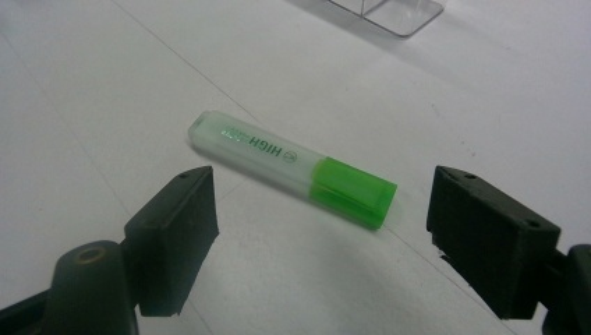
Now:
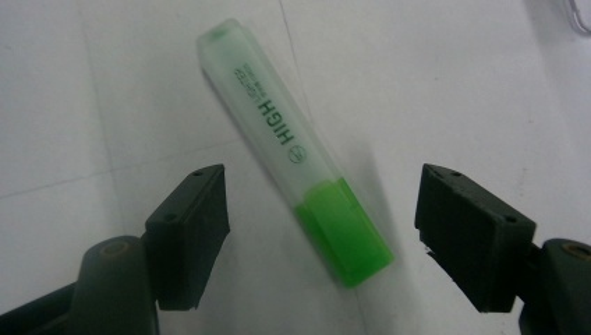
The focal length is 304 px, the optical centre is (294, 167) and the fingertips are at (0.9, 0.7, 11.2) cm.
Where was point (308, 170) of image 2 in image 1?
[304, 162]
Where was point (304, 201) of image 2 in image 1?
[313, 181]
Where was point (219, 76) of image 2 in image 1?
[211, 140]
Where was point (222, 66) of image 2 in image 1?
[211, 134]
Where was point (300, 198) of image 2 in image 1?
[308, 181]
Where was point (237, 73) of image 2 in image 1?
[224, 133]
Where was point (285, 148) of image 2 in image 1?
[279, 157]
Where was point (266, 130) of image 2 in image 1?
[261, 153]
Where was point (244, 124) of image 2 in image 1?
[242, 159]
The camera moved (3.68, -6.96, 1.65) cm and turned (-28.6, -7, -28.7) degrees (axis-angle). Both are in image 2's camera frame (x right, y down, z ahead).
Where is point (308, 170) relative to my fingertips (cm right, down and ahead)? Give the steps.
Match in image 1: (304, 162)
Lens distortion: small
Corrected for the turn = (304, 162) rotated by (28.6, 7, 28.7) degrees = (388, 18)
Parallax in y = 18 - 170 = -152 px
Pixels from centre = 18 - 167 = -149 px
Depth = (focal length · move down - pixels from centre · move ahead) / parallax = (304 · (-6.96) - (-149) · 1.65) / (-152) = (-2115.84 - (-245.85)) / (-152) = -1869.99 / (-152) = 12.3 cm
Right of the camera = (x - centre x) · depth / focal length = (308 - 294) · 12.3 / 304 = 0.6 cm
Down from the camera = (y - centre y) · depth / focal length = (170 - 167) · 12.3 / 304 = 0.1 cm
Offset = (right, down, depth) - fingertips = (0.6, 0.1, 12.3) - (0.9, 0.7, 11.2) = (-0.3, -0.6, 1.1) cm
Between the fingers? maybe
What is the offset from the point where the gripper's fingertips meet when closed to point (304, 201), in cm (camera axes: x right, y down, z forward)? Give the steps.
Match in image 1: (313, 181)
Lens distortion: small
Corrected for the turn = (313, 181) rotated by (28.6, 7, 28.7) degrees = (384, 44)
Parallax in y = 44 - 201 = -157 px
Pixels from centre = 44 - 167 = -123 px
Depth = (focal length · move down - pixels from centre · move ahead) / parallax = (304 · (-6.96) - (-123) · 1.65) / (-157) = (-2115.84 - (-202.95)) / (-157) = -1912.89 / (-157) = 12.2 cm
Right of the camera = (x - centre x) · depth / focal length = (304 - 294) · 12.2 / 304 = 0.4 cm
Down from the camera = (y - centre y) · depth / focal length = (201 - 167) · 12.2 / 304 = 1.4 cm
Offset = (right, down, depth) - fingertips = (0.4, 1.4, 12.2) - (0.9, 0.7, 11.2) = (-0.5, 0.7, 1.0) cm
Between the fingers? maybe
